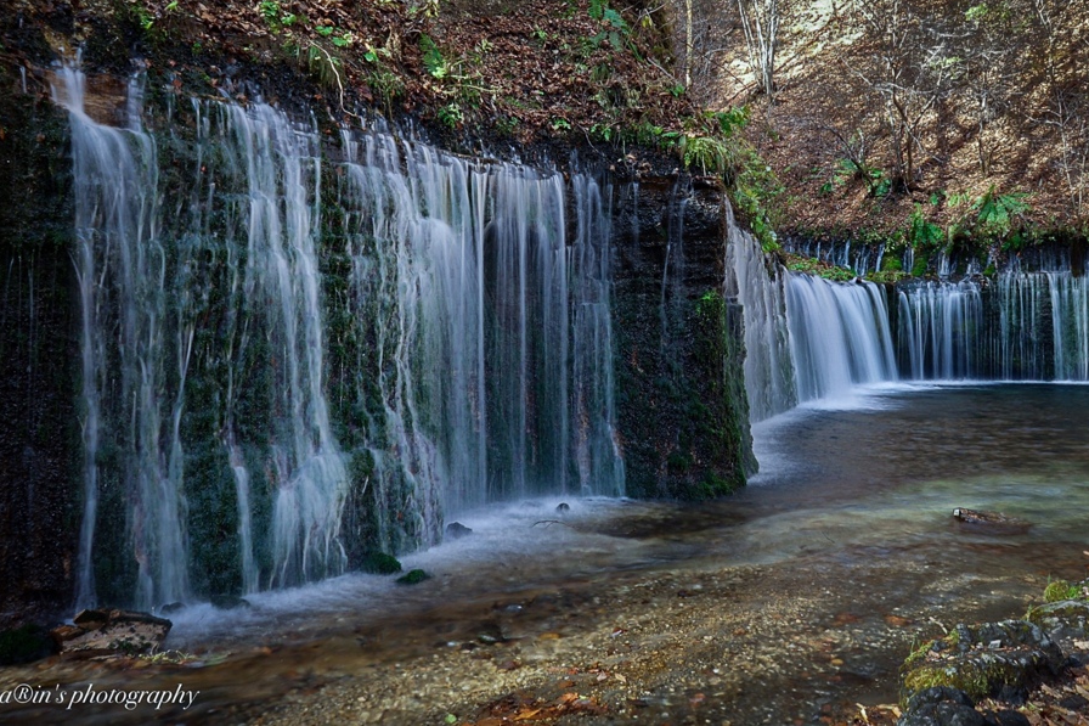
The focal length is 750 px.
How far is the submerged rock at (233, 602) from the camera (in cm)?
437.1
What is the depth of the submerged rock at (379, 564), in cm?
494.5
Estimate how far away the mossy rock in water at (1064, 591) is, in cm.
409.8
